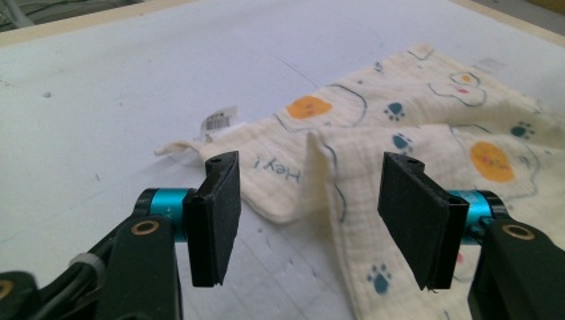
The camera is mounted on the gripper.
Input: the depth at the cloth at (427,114)?
Output: 22.0 cm.
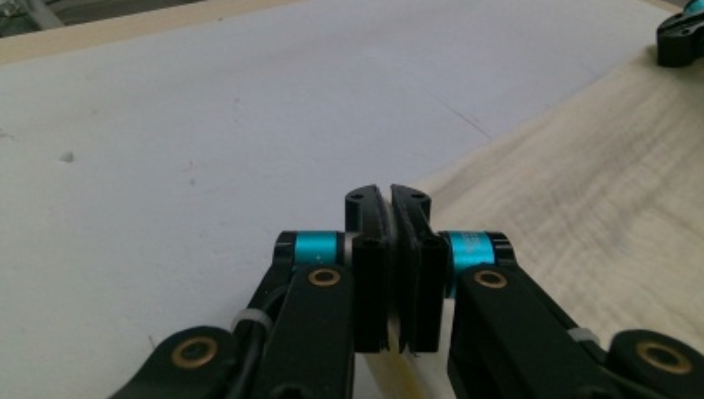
Input: the depth at the cloth at (586,183)?
Output: 19.4 cm.
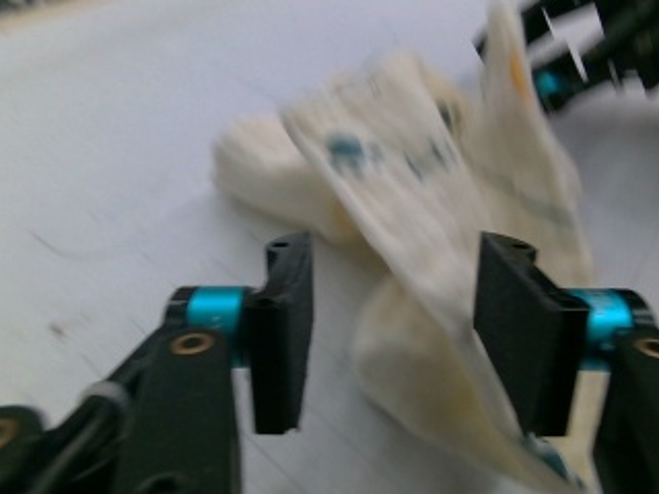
Input: the depth at the surface at (9,402)?
Output: 15.0 cm.
